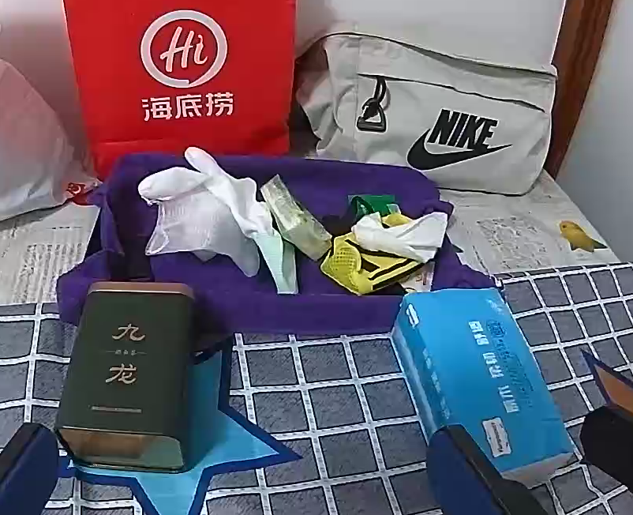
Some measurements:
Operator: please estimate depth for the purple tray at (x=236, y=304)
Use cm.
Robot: Roughly 36.8 centimeters
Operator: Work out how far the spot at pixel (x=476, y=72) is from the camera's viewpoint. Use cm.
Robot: Roughly 54.5 centimeters
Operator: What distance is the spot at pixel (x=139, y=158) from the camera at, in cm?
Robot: Roughly 50.0 centimeters
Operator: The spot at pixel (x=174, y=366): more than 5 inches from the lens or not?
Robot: Yes
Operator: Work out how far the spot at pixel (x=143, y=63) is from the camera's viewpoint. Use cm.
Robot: Roughly 43.9 centimeters
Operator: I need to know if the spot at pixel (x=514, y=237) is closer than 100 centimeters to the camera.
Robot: Yes
